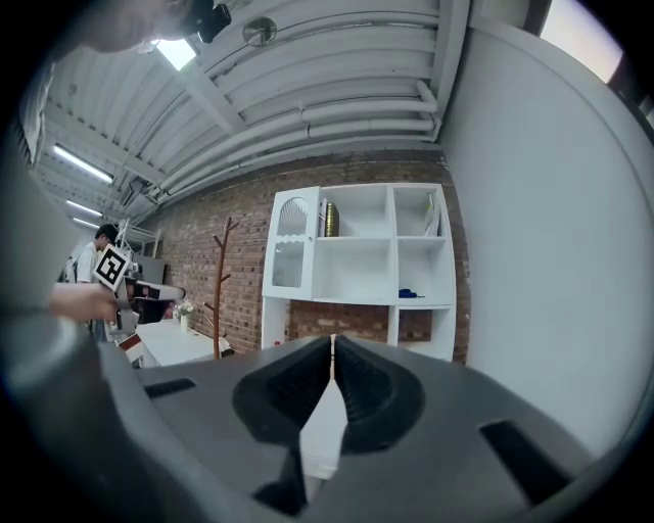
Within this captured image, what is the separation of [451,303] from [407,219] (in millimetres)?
595

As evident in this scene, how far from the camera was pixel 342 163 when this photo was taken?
1241mm

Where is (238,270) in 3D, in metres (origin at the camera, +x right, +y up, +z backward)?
(-0.837, -0.085, -1.274)

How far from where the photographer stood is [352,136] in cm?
109.7

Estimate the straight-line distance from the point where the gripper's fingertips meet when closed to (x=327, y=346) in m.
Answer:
0.012

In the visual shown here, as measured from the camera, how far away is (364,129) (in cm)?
95.3

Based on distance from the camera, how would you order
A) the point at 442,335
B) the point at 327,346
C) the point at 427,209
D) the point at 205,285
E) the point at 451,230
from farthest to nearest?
the point at 205,285, the point at 451,230, the point at 427,209, the point at 442,335, the point at 327,346

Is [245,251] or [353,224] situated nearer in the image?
[353,224]

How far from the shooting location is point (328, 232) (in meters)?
0.841

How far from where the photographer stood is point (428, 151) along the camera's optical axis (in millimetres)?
1088

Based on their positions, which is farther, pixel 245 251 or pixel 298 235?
pixel 245 251

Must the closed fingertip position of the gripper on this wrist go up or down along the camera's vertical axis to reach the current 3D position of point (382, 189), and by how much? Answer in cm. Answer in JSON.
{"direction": "up", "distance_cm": 46.4}

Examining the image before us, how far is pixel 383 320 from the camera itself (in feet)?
3.108

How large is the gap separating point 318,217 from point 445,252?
69.6 cm

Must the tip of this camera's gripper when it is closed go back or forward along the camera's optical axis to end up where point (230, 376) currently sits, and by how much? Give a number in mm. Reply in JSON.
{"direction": "back", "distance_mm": 63}

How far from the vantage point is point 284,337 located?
101.5cm

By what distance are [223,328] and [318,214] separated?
1.360 metres

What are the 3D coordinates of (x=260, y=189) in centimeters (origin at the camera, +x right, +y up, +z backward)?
(-71.8, 72.4, -140.1)

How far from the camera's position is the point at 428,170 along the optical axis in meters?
1.057

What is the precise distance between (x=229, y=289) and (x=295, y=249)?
0.930 m

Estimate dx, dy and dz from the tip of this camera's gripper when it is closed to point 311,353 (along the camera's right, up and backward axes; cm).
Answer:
(-0.4, 0.2, 2.9)

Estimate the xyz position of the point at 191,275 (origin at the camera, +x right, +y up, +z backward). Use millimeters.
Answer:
(-1641, -171, -1448)

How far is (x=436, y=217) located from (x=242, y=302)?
1.527 metres

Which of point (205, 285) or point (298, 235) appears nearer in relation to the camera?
point (298, 235)

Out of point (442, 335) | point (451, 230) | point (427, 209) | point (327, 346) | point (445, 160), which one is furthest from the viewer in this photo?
point (445, 160)

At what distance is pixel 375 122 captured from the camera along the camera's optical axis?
35.29 inches

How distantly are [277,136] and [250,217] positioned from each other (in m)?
0.788
